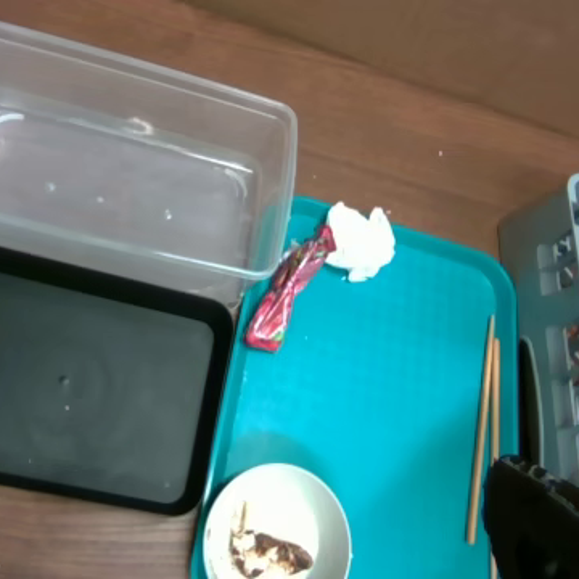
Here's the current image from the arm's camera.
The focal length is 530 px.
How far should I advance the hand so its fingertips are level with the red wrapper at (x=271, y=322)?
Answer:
36.4 centimeters
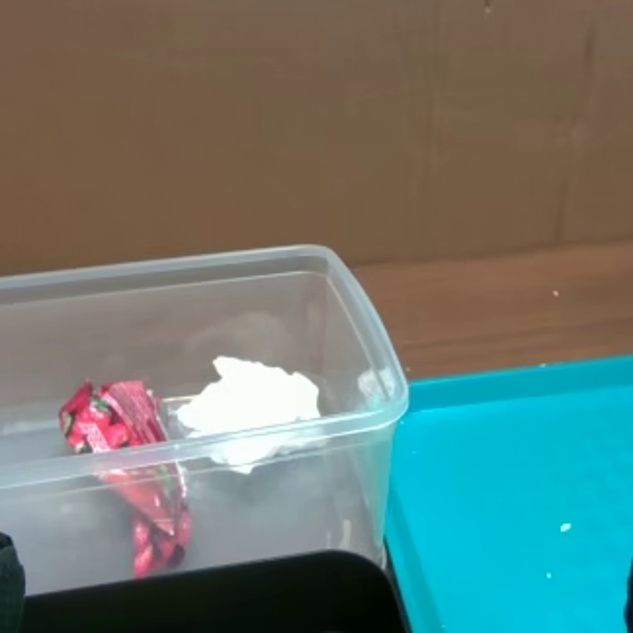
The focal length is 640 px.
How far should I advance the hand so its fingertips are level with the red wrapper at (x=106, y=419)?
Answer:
24.0 centimeters
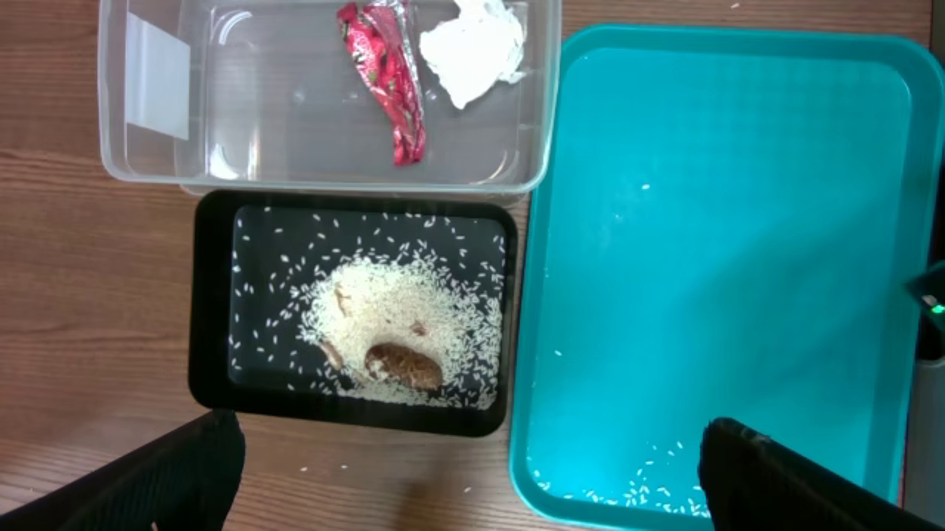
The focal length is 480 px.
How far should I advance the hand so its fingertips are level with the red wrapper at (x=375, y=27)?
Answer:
35.7 centimeters
